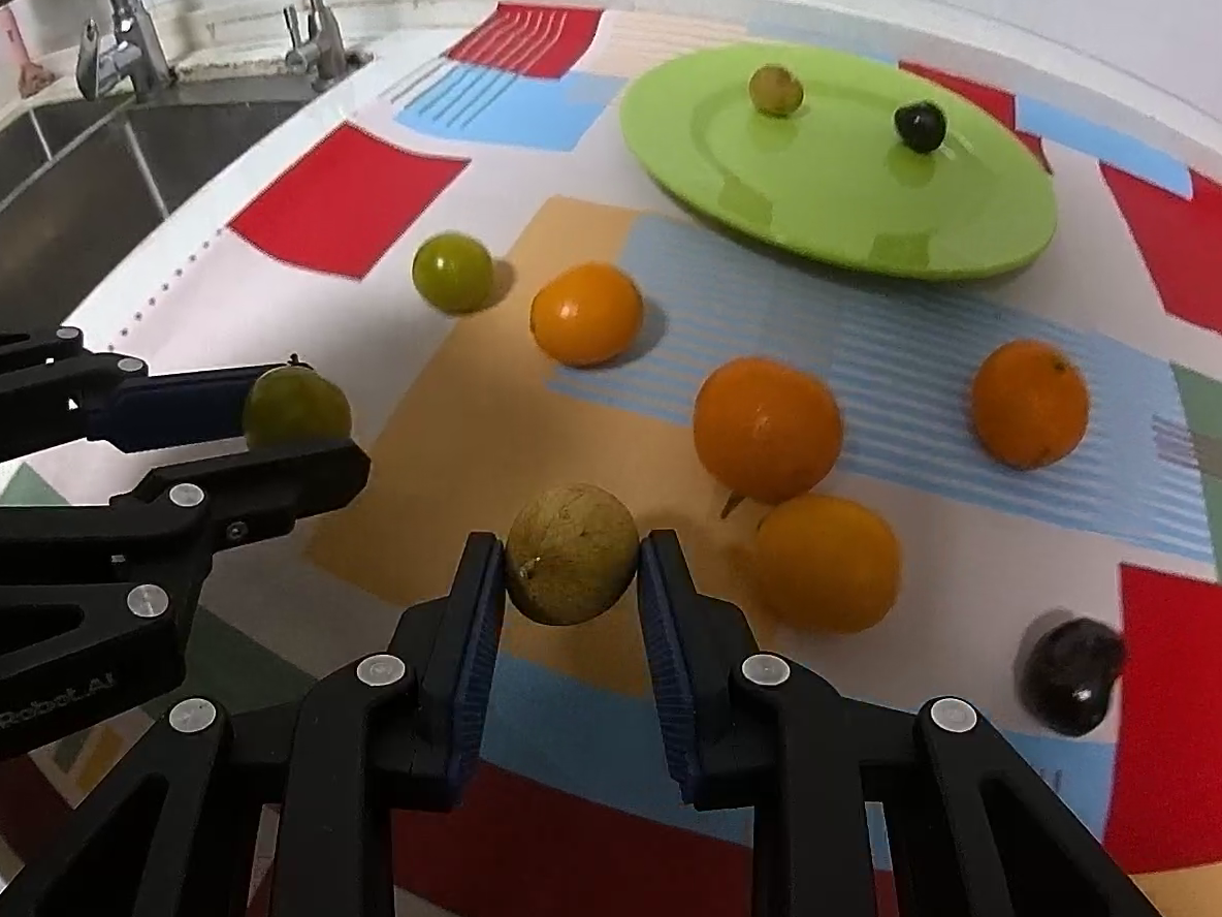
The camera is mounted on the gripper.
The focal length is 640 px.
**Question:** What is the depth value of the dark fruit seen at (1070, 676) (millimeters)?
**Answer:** 105 mm.

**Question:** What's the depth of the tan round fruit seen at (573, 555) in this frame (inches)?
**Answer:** 4.3 in.

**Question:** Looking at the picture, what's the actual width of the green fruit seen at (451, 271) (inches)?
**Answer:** 1.1 in.

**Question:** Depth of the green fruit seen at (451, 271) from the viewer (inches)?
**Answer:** 8.4 in.

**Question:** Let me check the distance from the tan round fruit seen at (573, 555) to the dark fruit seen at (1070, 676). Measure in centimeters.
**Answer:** 12.7 cm.

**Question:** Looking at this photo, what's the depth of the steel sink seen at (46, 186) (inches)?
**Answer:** 17.9 in.

